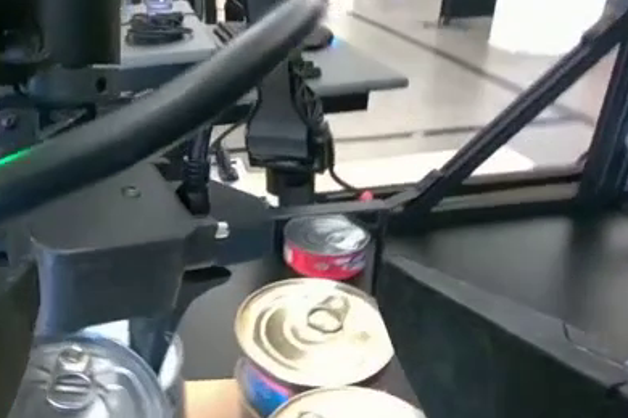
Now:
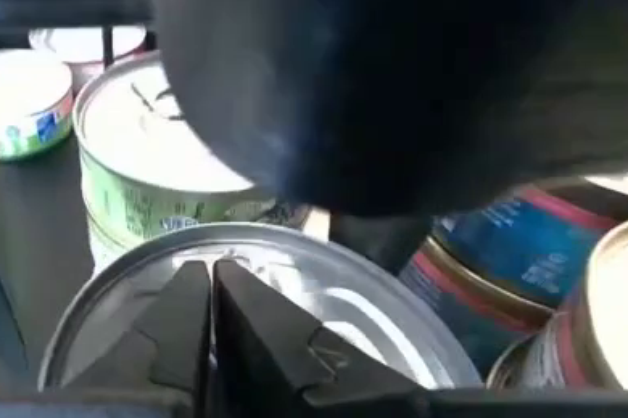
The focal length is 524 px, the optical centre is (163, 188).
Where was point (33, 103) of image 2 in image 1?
hidden
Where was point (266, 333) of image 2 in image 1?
on the gripper
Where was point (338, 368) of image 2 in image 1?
on the gripper
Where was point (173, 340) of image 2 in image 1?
on the gripper
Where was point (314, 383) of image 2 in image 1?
on the gripper
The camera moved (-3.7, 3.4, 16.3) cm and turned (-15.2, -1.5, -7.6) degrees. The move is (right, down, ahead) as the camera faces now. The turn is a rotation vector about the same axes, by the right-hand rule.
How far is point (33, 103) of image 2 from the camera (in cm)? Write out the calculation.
Match in image 1: hidden, so can't triangulate
Depth ≈ 32.4 cm
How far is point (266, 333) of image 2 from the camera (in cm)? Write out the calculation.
Match in image 1: it moves with the camera, so can't triangulate
Depth ≈ 7.2 cm
